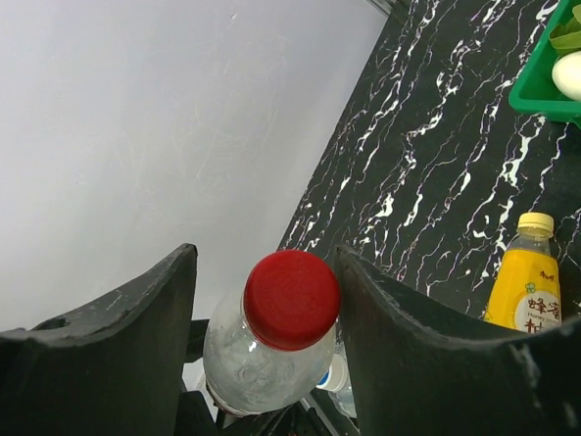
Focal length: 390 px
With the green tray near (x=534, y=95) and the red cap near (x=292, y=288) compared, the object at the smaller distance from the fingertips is the red cap.
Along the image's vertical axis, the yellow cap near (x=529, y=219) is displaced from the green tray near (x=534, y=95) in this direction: down.
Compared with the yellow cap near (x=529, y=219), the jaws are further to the left in the image.
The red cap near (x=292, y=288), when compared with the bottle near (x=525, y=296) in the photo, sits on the left.
